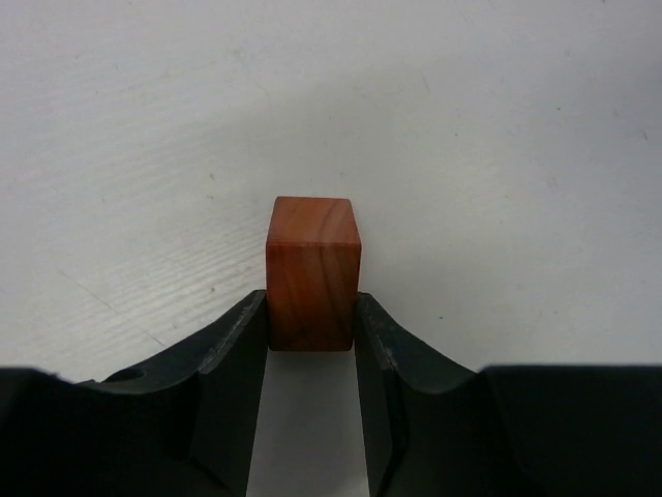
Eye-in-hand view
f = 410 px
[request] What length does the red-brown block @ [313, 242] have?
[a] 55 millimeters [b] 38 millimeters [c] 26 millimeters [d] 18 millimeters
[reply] a
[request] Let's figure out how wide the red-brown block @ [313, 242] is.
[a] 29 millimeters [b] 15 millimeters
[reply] a
